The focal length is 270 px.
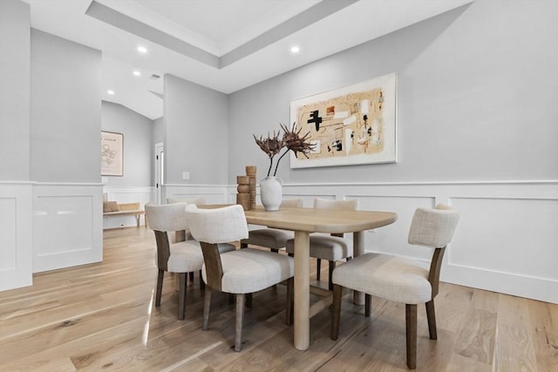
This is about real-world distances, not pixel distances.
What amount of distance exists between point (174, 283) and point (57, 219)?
163 centimetres

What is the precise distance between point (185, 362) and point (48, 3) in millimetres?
3256

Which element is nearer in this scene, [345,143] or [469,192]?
[469,192]

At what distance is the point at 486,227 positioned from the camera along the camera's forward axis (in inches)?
92.0

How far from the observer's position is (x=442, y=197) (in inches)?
100

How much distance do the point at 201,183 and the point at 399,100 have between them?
10.3 ft

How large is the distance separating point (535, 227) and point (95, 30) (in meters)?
4.52

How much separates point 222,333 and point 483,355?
4.68 ft

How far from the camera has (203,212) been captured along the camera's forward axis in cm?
133

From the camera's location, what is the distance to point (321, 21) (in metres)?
2.69

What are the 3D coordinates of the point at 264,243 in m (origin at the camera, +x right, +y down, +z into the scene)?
(-0.13, 0.51, 2.37)

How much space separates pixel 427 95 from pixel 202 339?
9.32 feet

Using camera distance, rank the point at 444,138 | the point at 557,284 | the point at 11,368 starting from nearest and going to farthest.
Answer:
the point at 11,368 < the point at 557,284 < the point at 444,138

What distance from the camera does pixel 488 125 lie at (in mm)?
2318

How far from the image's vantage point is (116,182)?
20.5 feet

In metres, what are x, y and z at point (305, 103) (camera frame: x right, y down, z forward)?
(0.36, -1.12, 3.60)

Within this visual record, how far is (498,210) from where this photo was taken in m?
2.27

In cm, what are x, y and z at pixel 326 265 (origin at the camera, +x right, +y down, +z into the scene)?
(55, 91, 307)

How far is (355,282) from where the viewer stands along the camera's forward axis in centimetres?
140

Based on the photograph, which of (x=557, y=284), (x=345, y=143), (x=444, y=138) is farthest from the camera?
(x=345, y=143)

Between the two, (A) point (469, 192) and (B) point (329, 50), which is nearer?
(A) point (469, 192)

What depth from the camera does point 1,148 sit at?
2.33m
